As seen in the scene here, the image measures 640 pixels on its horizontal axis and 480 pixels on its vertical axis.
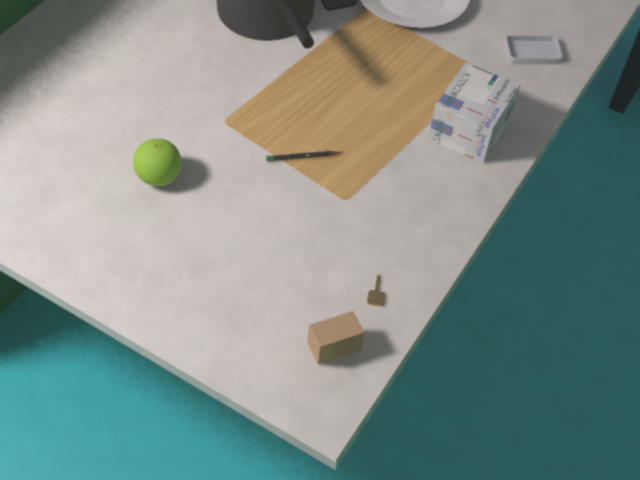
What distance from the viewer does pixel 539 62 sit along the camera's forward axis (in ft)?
6.395

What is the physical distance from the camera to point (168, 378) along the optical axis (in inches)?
90.33

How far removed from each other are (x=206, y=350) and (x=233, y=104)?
0.524 metres

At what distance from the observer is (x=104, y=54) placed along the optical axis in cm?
189.9

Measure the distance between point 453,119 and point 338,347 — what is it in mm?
489

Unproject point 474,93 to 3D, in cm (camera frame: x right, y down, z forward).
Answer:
(27.1, -25.7, 176.7)

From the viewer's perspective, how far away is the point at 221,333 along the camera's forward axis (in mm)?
1537

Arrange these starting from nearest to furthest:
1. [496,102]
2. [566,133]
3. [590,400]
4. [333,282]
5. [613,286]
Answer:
1. [333,282]
2. [496,102]
3. [590,400]
4. [613,286]
5. [566,133]

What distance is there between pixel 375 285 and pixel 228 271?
23.6 centimetres

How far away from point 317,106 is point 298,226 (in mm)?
284

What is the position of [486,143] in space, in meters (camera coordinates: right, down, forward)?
(0.289, -0.167, 1.745)

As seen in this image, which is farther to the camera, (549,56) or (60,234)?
(549,56)

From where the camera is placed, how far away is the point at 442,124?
1767mm

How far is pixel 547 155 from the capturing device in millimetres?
2793

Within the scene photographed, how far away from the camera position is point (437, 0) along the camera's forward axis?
6.715 feet

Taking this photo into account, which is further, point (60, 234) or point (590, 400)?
point (590, 400)

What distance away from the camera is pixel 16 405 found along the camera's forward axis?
2.230 metres
